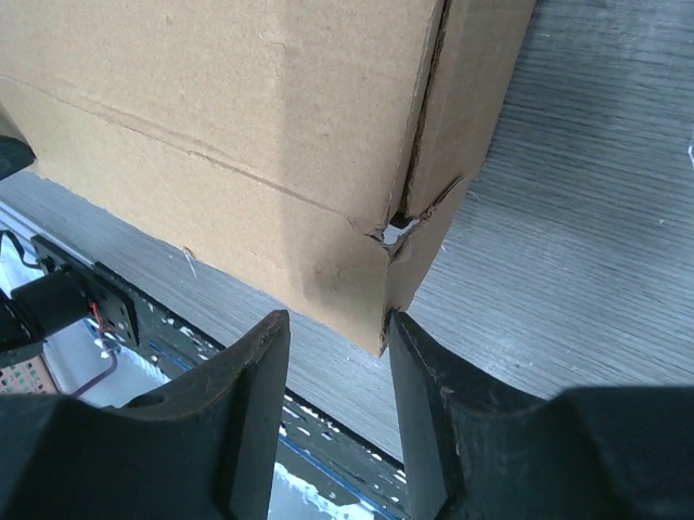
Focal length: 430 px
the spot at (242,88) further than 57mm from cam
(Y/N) Y
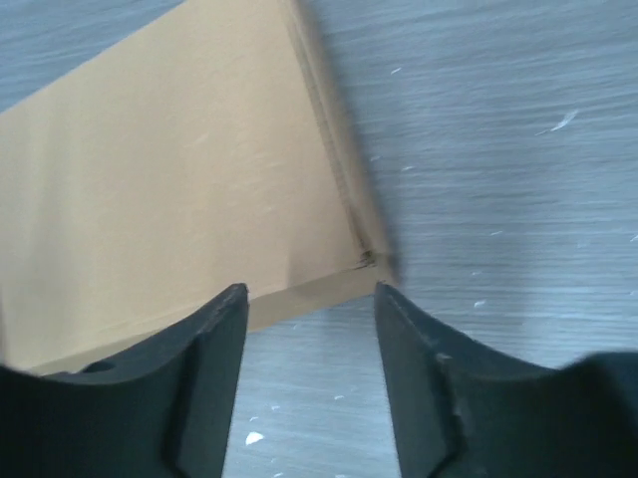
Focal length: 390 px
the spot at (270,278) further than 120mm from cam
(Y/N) Y
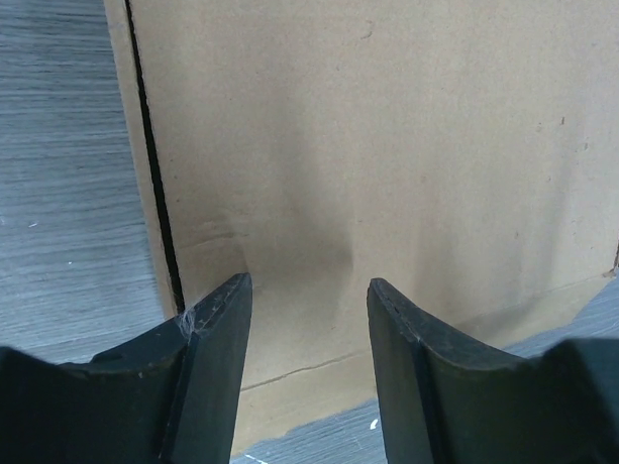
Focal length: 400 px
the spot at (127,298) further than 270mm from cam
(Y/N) N
